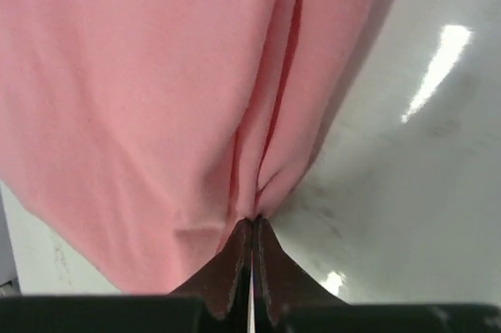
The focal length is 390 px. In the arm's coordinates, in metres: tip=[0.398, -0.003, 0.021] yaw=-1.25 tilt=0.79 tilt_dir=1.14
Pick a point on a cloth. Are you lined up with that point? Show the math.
Cloth: at (143, 86)
Where the gripper would land if lowered vertically: (262, 222)
Offset right in the picture ≈ -0.055 m
Offset up in the picture ≈ 0.051 m
Picture right, in the arm's axes = (cos(yaw), sin(yaw)) = (cos(-1.25), sin(-1.25)) = (0.315, -0.949)
Picture up, in the arm's axes = (-sin(yaw), cos(yaw)) = (0.949, 0.315)
Move = offset right * picture right + offset up * picture up = -0.055 * (0.315, -0.949) + 0.051 * (0.949, 0.315) = (0.031, 0.068) m
New position = tip + move = (0.398, -0.003) + (0.031, 0.068) = (0.429, 0.065) m
Distance to move = sqrt(0.031^2 + 0.068^2) = 0.075 m
Lined up (within 0.02 m)? 0.075 >= 0.02, so no
